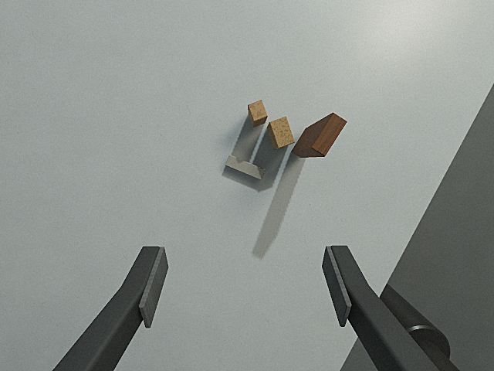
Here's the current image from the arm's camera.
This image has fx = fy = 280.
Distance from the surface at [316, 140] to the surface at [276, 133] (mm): 87 mm
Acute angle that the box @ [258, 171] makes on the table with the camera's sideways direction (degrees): 23 deg
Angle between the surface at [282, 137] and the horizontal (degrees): 0 deg
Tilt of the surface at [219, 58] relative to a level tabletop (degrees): 0 deg
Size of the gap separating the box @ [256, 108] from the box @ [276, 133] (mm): 7 mm
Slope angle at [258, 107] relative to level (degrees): 0 deg
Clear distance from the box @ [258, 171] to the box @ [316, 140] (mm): 46 mm
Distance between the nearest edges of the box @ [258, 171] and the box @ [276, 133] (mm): 32 mm
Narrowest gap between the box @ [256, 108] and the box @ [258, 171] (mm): 51 mm
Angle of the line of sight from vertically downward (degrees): 5 deg
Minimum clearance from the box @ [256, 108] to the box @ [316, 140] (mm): 56 mm
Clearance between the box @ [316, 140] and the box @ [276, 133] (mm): 8 mm
